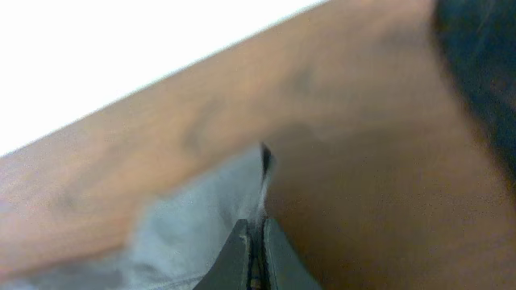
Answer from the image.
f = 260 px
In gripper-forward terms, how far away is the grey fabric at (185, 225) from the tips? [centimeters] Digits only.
7.3
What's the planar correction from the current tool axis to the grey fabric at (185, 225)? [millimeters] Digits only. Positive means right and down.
[-50, 60]
